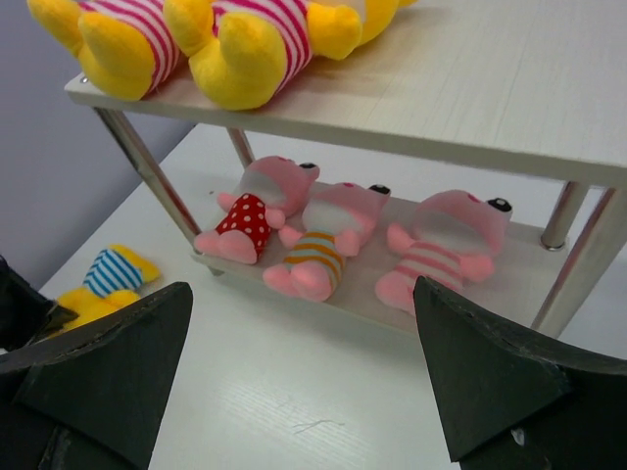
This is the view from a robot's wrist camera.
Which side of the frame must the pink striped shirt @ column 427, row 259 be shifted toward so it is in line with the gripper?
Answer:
left
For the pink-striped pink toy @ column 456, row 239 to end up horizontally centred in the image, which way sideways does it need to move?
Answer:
left
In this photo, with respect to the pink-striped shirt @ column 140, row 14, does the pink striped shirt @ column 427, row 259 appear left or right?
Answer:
right
